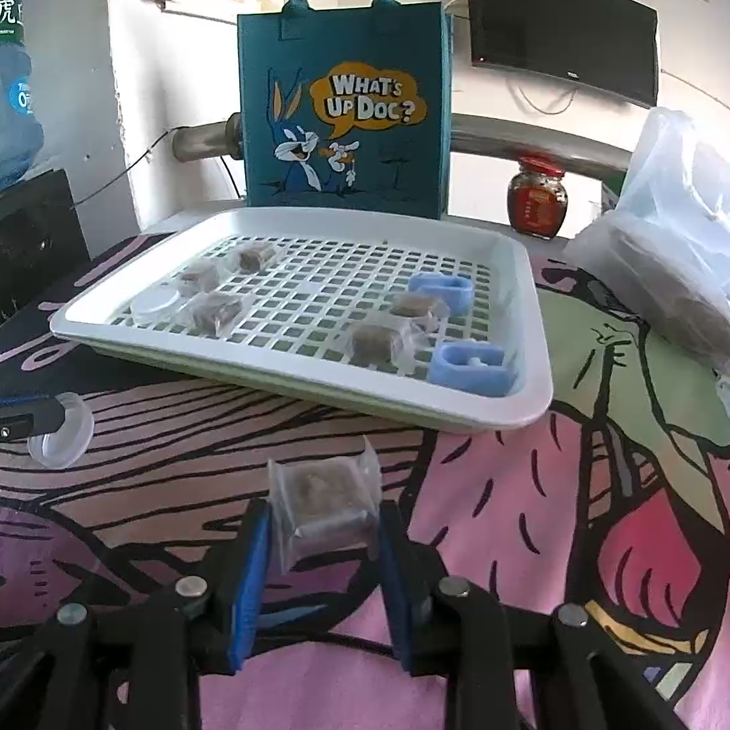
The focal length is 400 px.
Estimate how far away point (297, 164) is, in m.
0.442
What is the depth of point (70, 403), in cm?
18.0
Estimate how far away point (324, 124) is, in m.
0.403
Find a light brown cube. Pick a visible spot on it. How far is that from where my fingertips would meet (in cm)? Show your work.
Where the fingertips would meet: at (325, 516), depth ≈ 12.9 cm
Light brown cube: at (325, 504), depth ≈ 11.6 cm
Forward = object depth − fingertip depth = 11.6 − 12.9 = -1.3 cm
Right of the fingertips ≈ 0.0 cm
Down from the fingertips ≈ -0.7 cm
Distance = √(forward² + right² + down²) = √((-1.3)² + 0.0² + (-0.7)²) = 1.5 cm
